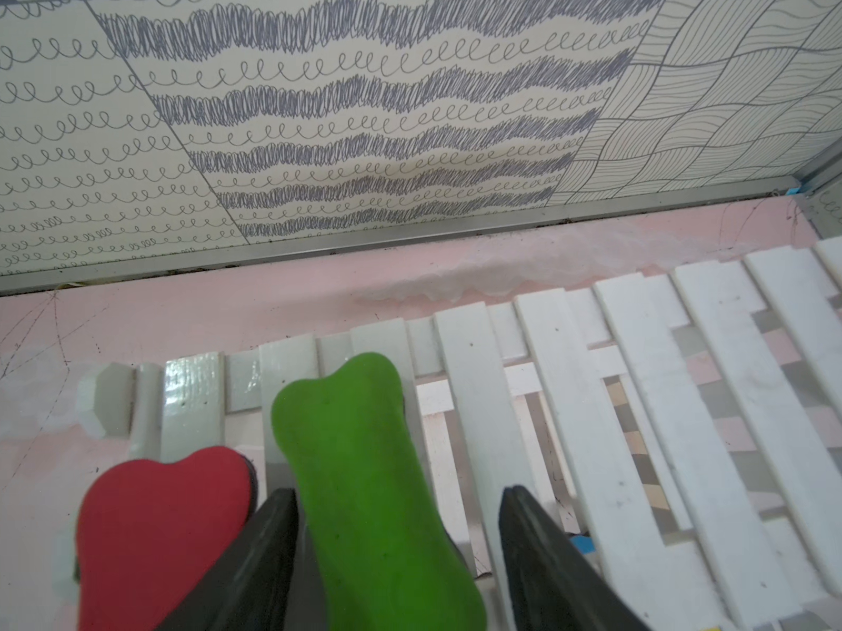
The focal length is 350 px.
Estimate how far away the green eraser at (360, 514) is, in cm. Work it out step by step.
Real span ≈ 2.9 cm
Endpoints: (311, 533), (428, 489)
Span in pixels = √((428 - 311)² + (533 - 489)²) = 125 px
Depth = focal length · real span / span in pixels = 350 · 2.9 / 125 = 8.1 cm
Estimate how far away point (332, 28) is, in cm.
26.0
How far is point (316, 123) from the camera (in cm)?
32.8
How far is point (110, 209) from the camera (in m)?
0.386
